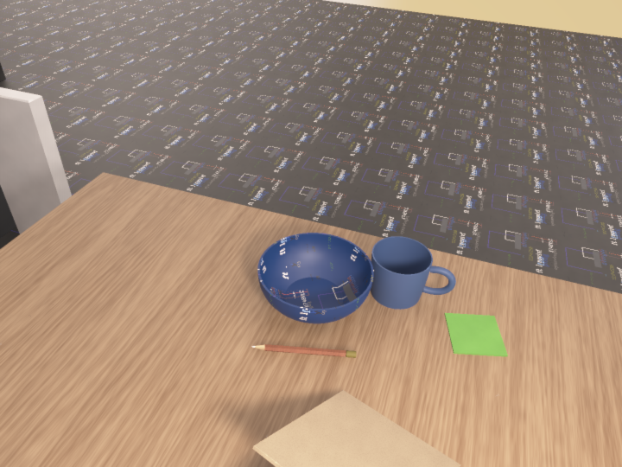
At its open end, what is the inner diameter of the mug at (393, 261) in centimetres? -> 8.1
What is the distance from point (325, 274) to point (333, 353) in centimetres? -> 14.3
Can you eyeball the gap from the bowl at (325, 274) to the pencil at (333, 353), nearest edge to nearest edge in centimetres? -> 3.0
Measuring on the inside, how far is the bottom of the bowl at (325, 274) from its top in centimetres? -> 5.5
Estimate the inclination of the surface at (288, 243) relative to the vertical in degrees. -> 7
